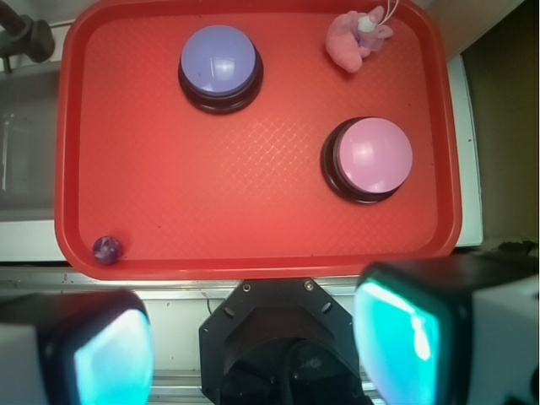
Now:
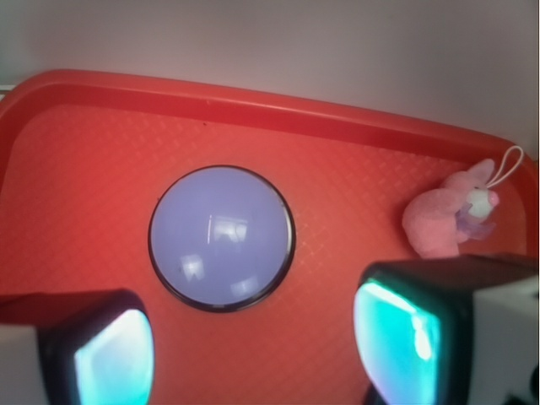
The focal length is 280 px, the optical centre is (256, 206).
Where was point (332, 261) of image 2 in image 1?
[289, 80]
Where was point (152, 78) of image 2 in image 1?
out of view
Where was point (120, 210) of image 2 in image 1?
[159, 72]
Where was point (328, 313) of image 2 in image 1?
[291, 110]
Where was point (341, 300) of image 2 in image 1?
[297, 102]
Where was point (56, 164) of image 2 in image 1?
[115, 54]
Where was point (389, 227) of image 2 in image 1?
[321, 57]
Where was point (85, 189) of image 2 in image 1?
[136, 64]
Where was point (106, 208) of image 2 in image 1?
[151, 72]
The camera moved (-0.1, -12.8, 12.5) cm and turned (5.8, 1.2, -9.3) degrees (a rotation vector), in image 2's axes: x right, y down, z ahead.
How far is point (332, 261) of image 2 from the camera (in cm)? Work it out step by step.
Match in image 1: (289, 80)
Lens distortion: small
Without the rotation = (289, 80) rotated by (-5.8, -1.2, 9.3) degrees = (299, 119)
Disparity in y = 119 - 261 = -142 px
Pixels from centre = 119 - 206 = -87 px
Depth = (focal length * move down - pixels from centre * move ahead) / disparity = (280 * (-12.8) - (-87) * 12.5) / (-142) = (-3584 - (-1087.5)) / (-142) = -2496.5 / (-142) = 17.6 cm
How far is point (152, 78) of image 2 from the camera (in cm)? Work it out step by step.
Match in image 1: out of view, so can't triangulate
Estimated depth ~ 17.5 cm
